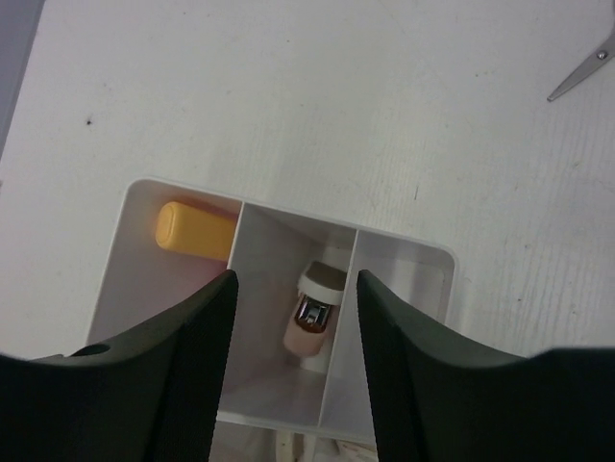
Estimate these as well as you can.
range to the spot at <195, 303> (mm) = 109
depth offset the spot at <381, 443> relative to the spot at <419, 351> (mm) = 31
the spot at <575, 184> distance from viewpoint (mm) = 232
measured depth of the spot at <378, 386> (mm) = 108
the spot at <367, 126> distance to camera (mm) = 277
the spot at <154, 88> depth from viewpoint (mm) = 342
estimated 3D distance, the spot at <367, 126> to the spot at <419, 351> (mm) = 229
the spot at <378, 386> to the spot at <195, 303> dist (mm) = 58
